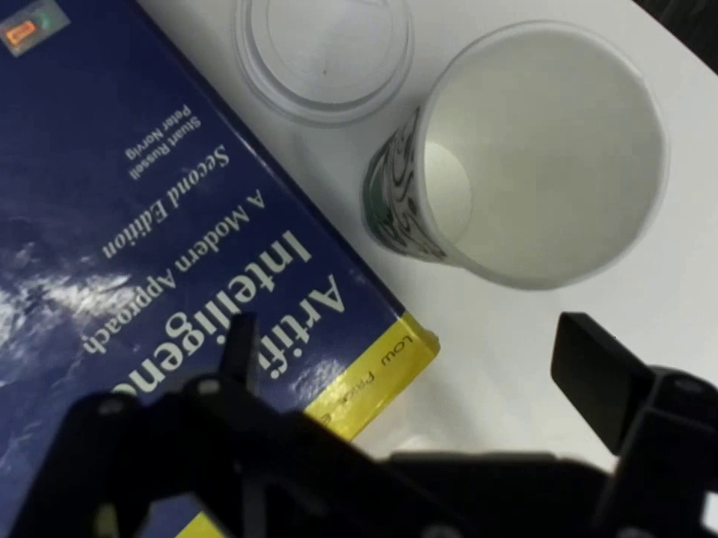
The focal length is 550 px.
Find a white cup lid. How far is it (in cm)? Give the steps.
Location: (324, 49)
Opposite edges: (240, 62), (410, 62)
Size in pixels = 410 - 240 = 170 px
Actual size ≈ 8.6 cm
Depth = focal length · actual size / size in pixels = 550 · 8.6 / 170 = 27.8 cm
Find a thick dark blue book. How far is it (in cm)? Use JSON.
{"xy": [66, 215], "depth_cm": 20.2}
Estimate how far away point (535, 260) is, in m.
0.218
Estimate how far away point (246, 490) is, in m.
0.097
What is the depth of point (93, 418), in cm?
10.3
